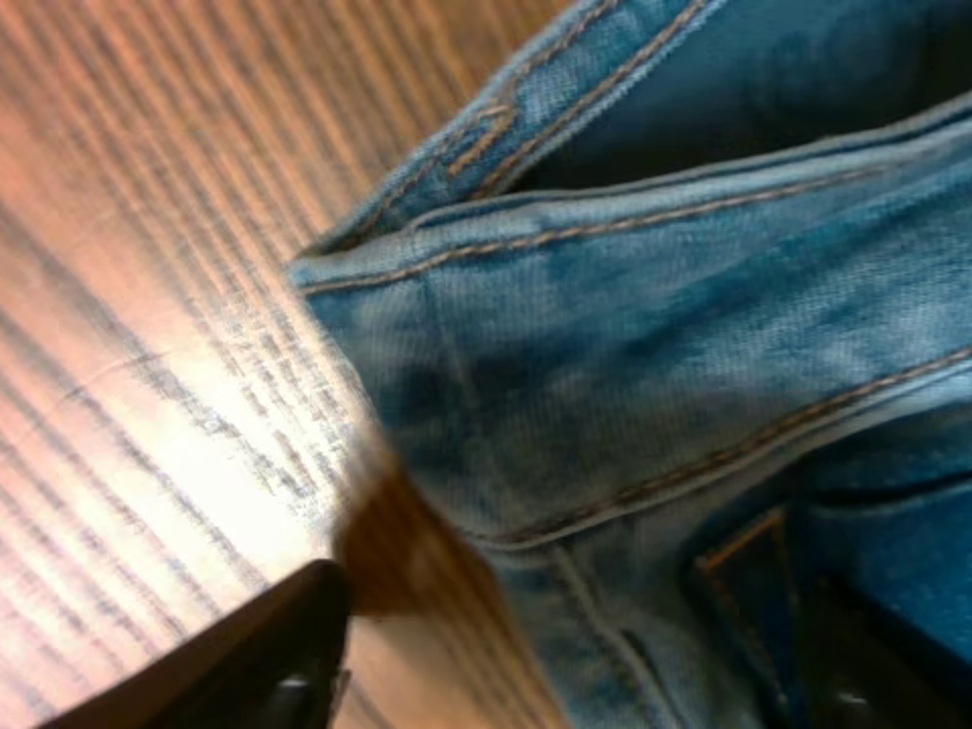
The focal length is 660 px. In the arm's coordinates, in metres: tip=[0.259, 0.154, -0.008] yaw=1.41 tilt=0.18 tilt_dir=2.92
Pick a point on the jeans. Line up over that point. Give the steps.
Jeans: at (768, 304)
Going straight down, the gripper lands at: (572, 599)
Gap right in the image ≈ 0.025 m
Gap up in the image ≈ 0.044 m
Image right, in the arm's axes = (cos(yaw), sin(yaw)) = (cos(1.41), sin(1.41)) = (0.160, 0.987)
Image up, in the arm's axes = (-sin(yaw), cos(yaw)) = (-0.987, 0.160)
Move = gap right × image right + gap up × image up = 0.025 × (0.160, 0.987) + 0.044 × (-0.987, 0.160) = (-0.039, 0.032) m
New position = tip + move = (0.259, 0.154) + (-0.039, 0.032) = (0.220, 0.186) m
Distance to move = √((-0.039)² + 0.032²) = 0.050 m
Lined up before moving (within 0.02 m)? 0.050 ≥ 0.02, so no
